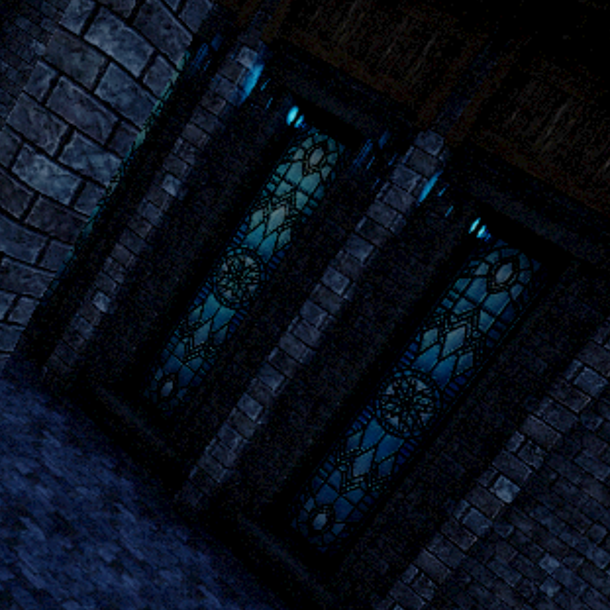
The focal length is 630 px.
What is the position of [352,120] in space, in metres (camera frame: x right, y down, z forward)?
(0.58, -2.22, 8.48)

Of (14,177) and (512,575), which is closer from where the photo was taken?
(14,177)

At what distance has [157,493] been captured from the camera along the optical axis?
836cm

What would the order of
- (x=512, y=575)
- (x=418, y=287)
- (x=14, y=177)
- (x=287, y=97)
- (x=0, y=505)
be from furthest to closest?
(x=287, y=97), (x=418, y=287), (x=512, y=575), (x=0, y=505), (x=14, y=177)

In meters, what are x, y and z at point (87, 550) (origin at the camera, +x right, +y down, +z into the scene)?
(-2.29, 2.58, 6.20)

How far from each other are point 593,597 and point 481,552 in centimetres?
121

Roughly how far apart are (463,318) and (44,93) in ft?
18.0

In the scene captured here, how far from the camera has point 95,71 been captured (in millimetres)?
3635

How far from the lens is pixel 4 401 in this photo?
8180 millimetres

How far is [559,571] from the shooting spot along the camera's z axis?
253 inches

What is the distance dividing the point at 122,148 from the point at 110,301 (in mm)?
5643

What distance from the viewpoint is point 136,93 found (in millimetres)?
3850

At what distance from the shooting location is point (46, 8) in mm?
10796

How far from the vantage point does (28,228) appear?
371 centimetres

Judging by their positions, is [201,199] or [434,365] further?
[201,199]

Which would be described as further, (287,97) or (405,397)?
(287,97)

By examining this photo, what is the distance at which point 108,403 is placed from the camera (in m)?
9.01

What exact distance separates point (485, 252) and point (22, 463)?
6.05 meters

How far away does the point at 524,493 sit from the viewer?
672cm

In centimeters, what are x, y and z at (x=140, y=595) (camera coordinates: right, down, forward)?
(-170, 300, 601)

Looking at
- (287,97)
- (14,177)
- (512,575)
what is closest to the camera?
(14,177)

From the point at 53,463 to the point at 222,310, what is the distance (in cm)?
312

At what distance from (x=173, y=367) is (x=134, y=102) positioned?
229 inches
